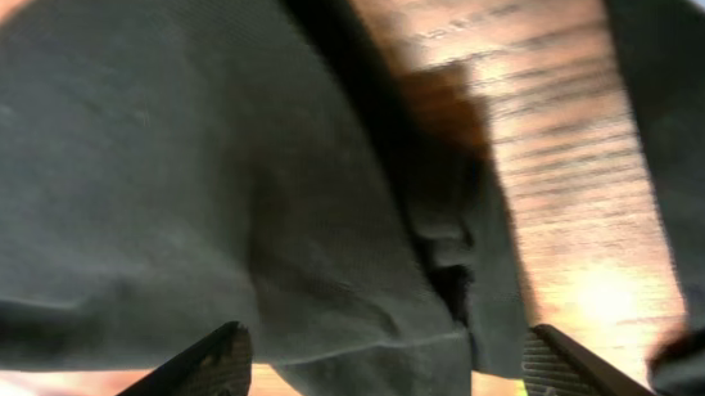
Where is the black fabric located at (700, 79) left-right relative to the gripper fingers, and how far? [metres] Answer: Right: 0.051 meters.
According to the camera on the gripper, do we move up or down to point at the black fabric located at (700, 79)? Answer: Up.
